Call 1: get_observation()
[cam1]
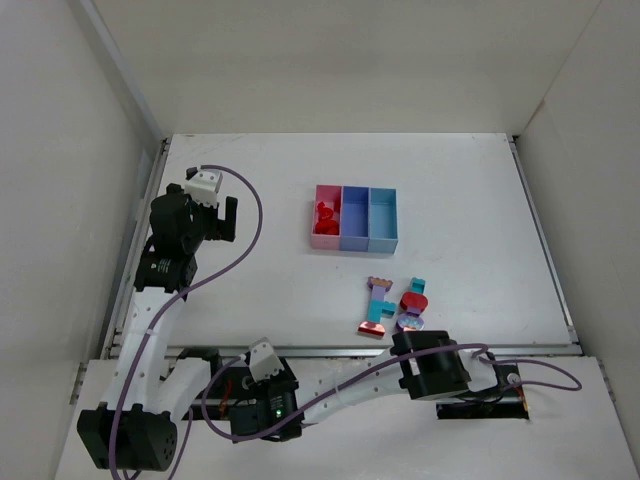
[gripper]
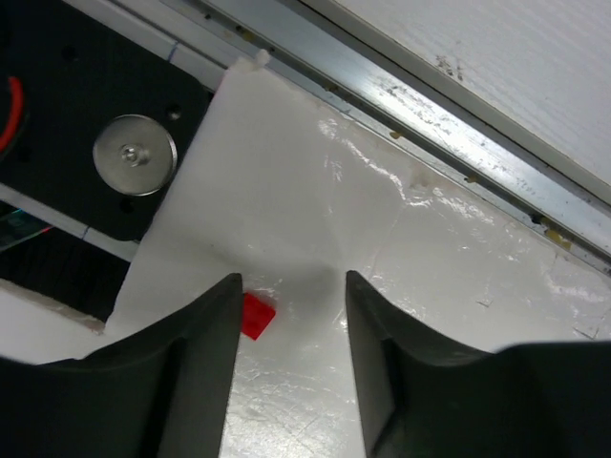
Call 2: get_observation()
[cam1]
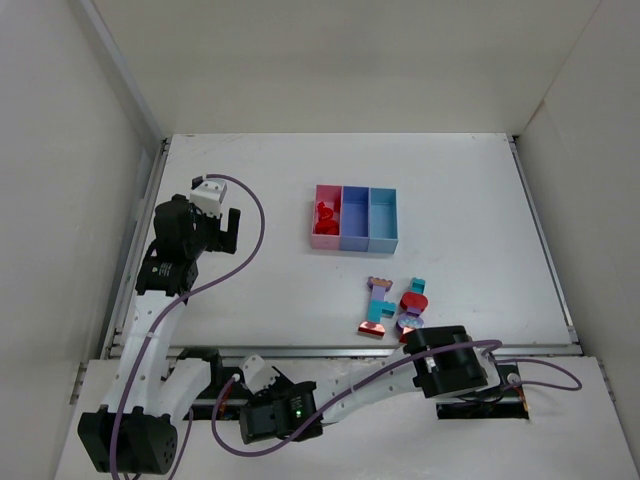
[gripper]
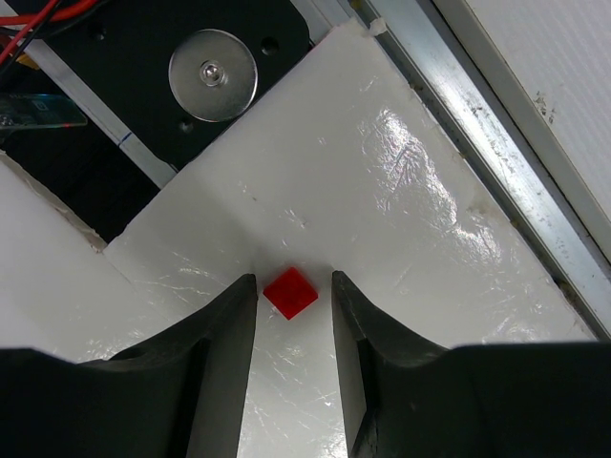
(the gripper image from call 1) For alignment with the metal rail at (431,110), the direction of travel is right.
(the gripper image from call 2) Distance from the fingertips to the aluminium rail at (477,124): 10.6 cm.
